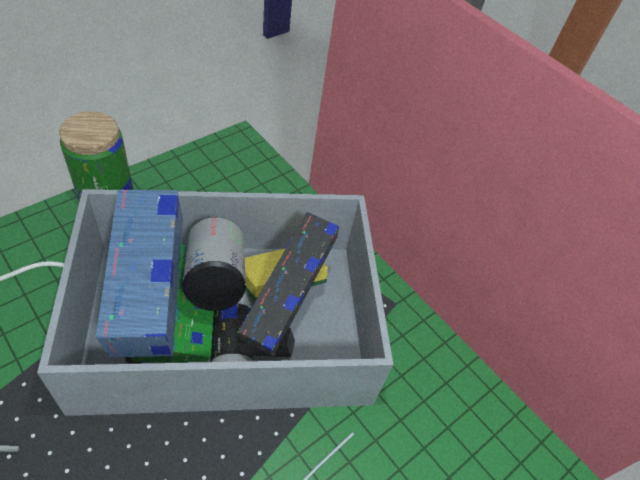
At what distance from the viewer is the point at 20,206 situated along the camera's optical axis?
79.32 inches

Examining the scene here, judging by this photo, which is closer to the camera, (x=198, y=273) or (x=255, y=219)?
(x=198, y=273)

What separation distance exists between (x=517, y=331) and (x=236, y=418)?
55.4 centimetres

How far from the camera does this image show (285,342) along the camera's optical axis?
2.158 feet

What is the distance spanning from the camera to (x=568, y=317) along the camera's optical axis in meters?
0.885

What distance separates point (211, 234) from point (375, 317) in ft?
0.744

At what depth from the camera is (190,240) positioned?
70.2cm

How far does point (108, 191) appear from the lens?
736 millimetres

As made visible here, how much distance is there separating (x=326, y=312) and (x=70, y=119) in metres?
0.451

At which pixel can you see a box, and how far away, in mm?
(288,284), 664 mm

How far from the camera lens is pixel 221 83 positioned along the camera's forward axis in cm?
259.1

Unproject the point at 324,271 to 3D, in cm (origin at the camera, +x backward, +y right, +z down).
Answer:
(-75.6, 0.6, 4.3)

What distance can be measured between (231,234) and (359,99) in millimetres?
483

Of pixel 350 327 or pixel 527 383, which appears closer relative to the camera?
pixel 350 327

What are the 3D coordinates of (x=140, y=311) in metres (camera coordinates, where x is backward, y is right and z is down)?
(-0.604, -0.196, 0.078)

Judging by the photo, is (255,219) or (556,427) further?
(556,427)

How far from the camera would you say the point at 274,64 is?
8.965ft

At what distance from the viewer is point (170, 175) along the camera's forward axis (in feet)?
3.049
